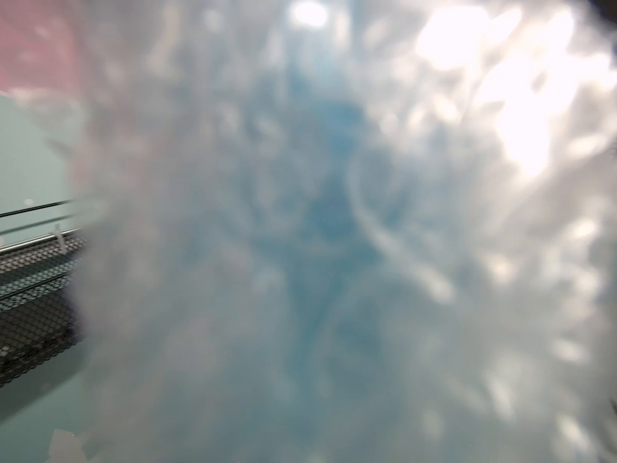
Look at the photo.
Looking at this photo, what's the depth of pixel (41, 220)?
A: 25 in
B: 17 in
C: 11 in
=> B
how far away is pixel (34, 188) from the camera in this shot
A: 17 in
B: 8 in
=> A
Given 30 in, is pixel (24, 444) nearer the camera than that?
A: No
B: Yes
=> B
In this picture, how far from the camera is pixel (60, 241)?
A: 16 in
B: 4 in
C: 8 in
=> A
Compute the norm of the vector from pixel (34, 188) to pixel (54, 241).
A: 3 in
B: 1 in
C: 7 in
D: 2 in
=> A
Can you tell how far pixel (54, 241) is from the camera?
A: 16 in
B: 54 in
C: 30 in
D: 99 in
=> A
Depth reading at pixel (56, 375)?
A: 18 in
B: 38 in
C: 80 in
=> A
